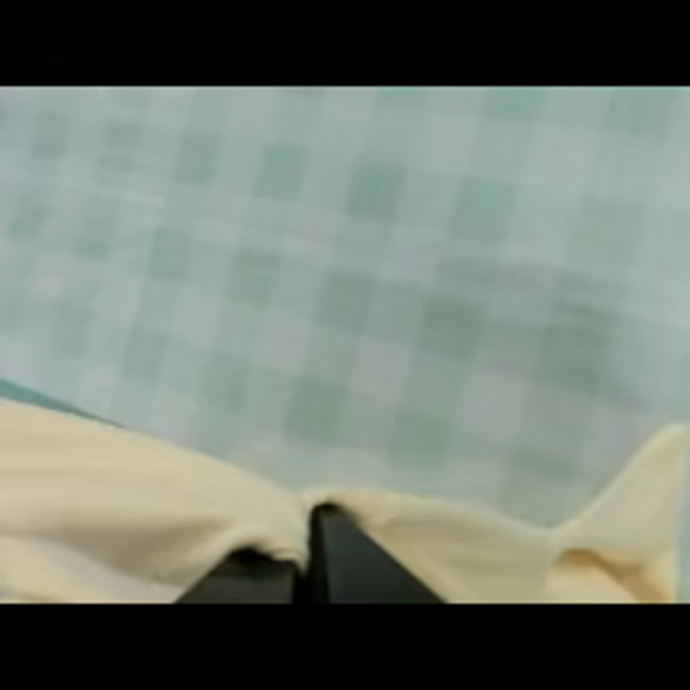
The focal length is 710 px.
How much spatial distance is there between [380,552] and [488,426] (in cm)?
32.1

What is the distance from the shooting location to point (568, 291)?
1.473ft

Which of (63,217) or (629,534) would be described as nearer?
(629,534)

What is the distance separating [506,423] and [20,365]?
422mm

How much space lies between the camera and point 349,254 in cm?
51.1

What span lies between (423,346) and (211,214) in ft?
0.673

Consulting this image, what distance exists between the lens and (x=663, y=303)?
427mm

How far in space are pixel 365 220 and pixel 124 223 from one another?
213 mm

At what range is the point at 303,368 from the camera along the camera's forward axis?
517mm

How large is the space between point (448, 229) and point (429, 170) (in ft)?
0.148

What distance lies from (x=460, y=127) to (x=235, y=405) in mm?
255

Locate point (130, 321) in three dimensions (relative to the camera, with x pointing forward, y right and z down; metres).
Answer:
(0.585, -0.139, -0.051)

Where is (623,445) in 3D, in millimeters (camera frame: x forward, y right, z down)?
(426, 195, 37)

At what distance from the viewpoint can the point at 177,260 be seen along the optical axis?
0.571m

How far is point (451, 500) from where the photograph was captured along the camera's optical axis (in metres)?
0.463

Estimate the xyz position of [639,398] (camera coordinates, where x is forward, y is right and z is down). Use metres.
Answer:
(0.425, 0.204, 0.009)

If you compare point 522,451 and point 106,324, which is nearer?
point 522,451

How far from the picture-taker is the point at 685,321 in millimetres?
421

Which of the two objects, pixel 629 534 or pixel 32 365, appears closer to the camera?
pixel 629 534

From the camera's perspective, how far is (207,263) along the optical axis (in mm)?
559

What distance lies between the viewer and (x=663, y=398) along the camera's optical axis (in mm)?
420
